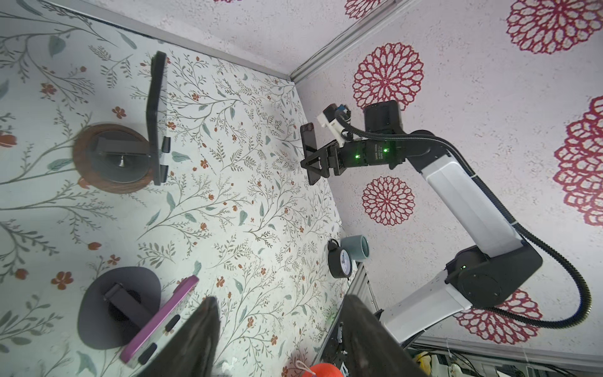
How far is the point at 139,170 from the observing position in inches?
11.90

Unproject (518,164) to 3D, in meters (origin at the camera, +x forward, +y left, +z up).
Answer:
(0.567, -0.634, 0.056)

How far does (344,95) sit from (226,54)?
424 mm

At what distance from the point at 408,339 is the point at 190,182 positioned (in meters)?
0.566

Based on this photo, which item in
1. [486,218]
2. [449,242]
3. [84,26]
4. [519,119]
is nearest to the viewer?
[84,26]

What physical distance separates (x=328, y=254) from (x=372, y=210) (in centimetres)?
25.9

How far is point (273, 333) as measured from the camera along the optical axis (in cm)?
42.3

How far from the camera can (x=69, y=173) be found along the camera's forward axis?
252 mm

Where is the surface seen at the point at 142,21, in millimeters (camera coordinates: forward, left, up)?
(394, 263, 291)

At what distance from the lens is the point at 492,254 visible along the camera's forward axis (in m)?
0.365

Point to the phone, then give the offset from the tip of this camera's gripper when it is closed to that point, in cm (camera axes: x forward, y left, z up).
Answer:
(308, 137), offset (48.7, -6.9, 17.9)

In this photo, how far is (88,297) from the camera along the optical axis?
0.780 ft

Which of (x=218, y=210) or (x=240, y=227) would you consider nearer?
(x=218, y=210)

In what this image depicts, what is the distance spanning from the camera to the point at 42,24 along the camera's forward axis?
26.8cm

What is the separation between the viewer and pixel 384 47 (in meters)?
0.666

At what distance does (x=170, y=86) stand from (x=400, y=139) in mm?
441

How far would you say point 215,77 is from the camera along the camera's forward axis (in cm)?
48.0

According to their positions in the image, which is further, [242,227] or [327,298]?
[327,298]
